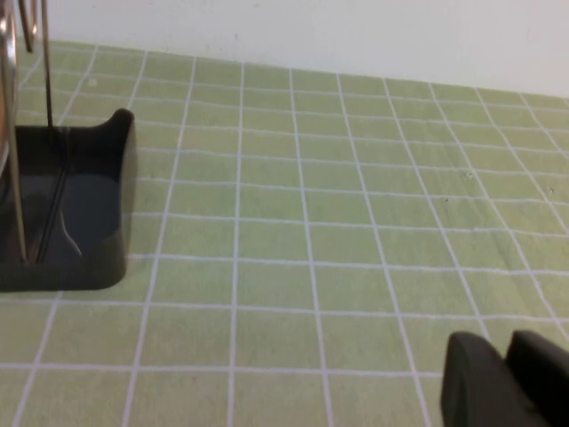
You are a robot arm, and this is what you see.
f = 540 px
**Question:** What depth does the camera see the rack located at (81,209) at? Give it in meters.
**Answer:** Roughly 0.39m from the viewpoint.

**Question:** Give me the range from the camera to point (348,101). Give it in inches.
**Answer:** Estimated at 22in.

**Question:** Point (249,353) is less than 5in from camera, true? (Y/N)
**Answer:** N.

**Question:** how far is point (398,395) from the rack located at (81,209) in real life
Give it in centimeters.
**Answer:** Looks like 25cm.

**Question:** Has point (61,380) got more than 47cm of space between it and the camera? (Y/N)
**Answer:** N.

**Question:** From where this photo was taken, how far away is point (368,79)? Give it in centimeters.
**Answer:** The depth is 59cm.

